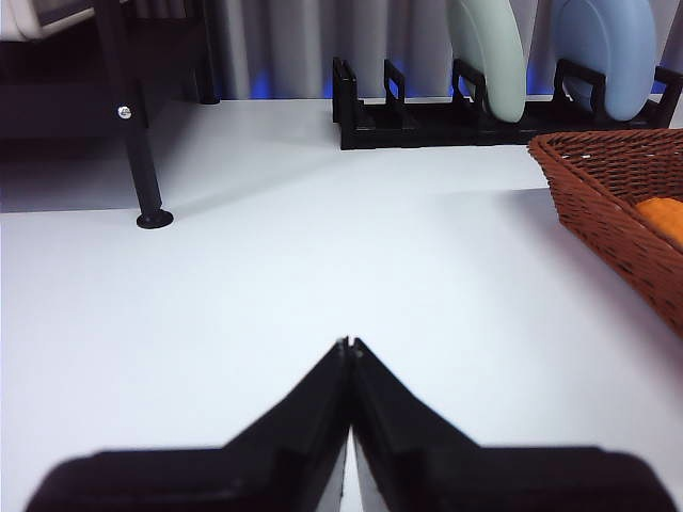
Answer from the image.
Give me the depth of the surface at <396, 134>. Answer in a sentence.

Relative to the camera, the surface at <396, 134> sits at a depth of 56.2 cm.

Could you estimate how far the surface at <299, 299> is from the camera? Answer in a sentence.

From where the picture was taken, the surface at <299, 299> is about 32.2 cm away.

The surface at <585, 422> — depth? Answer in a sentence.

In camera coordinates, the surface at <585, 422> has a depth of 24.4 cm.

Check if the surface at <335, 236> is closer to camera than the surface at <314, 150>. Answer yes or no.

yes

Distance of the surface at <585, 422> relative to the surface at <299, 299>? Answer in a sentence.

The straight-line distance between the surface at <299, 299> and the surface at <585, 422> is 17.9 cm.

